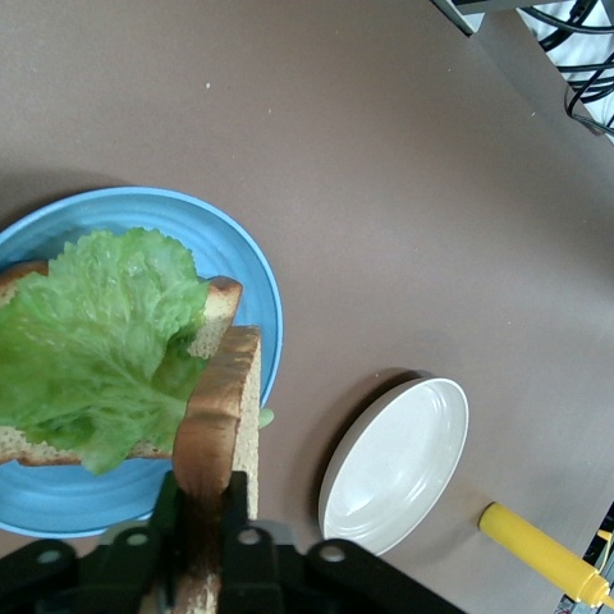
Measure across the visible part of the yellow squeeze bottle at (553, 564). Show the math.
Physical span: about 4.8 cm
Edge pixels: (545, 576), (566, 547)
Span in the image = sqrt((566 - 545)^2 + (576 - 547)^2) = 36 px
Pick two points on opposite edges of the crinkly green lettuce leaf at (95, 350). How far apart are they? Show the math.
Physical span: about 11.9 cm
Edge pixels: (50, 443), (154, 231)
Span in the image = sqrt((154 - 50)^2 + (443 - 231)^2) = 236 px
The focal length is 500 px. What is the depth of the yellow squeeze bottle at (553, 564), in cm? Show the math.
Distance from the camera = focal length * physical span / span in the image = 500 * 4.8 / 36 = 66.7 cm
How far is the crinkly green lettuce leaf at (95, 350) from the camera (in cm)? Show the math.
Distance from the camera = focal length * physical span / span in the image = 500 * 11.9 / 236 = 25.2 cm
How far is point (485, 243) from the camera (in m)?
0.463
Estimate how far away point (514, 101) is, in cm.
41.6
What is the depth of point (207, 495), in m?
0.145
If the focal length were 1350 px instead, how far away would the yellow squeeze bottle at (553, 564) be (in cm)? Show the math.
Distance from the camera = focal length * physical span / span in the image = 1350 * 4.8 / 36 = 180.0 cm
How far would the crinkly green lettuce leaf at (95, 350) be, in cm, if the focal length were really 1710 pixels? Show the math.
Distance from the camera = focal length * physical span / span in the image = 1710 * 11.9 / 236 = 86.2 cm
